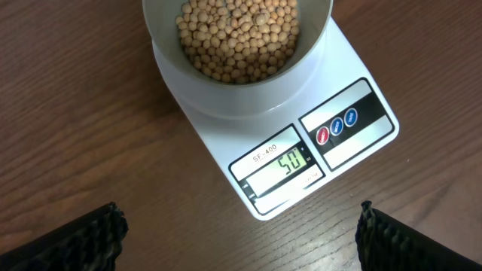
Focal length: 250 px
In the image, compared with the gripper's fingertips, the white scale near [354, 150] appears higher.
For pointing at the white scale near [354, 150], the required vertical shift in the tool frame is down.
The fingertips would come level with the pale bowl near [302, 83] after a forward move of 12 cm.
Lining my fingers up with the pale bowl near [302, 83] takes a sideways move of 5 cm right.
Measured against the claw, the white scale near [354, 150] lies right.
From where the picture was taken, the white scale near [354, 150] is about 21 cm away.
